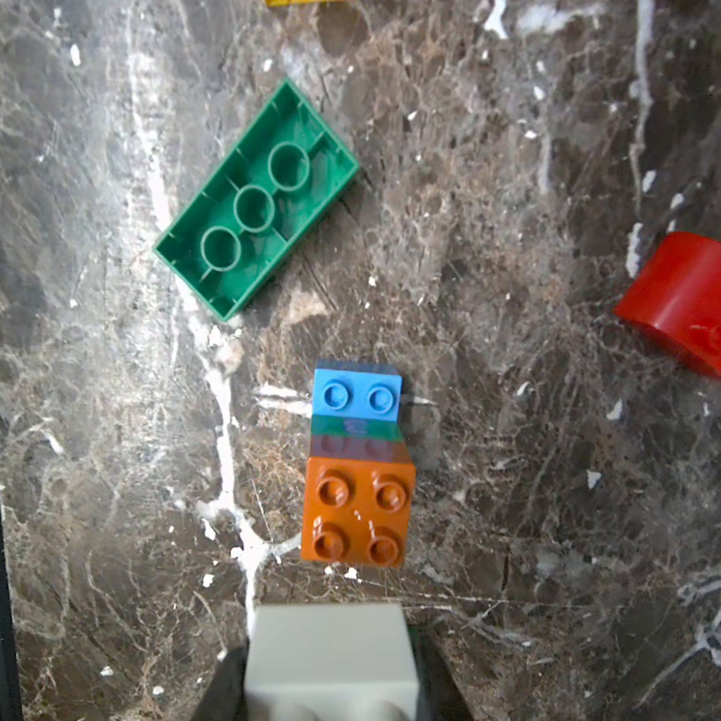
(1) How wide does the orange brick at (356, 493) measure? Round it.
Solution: About 3 centimetres, judging by the image.
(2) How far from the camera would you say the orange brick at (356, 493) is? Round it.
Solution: 13 centimetres.
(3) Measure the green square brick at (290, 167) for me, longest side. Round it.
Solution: I make the green square brick at (290, 167) about 6 centimetres.
